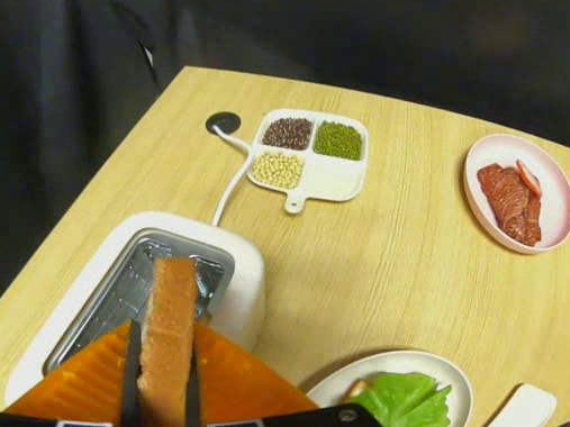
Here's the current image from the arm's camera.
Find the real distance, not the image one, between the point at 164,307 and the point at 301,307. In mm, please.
283 mm.
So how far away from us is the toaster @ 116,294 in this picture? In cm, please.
22.1 cm.
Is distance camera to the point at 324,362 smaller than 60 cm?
Yes.
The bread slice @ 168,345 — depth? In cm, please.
11.0 cm.
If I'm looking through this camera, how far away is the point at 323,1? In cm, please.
56.7 cm.
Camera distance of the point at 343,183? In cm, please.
46.4 cm.
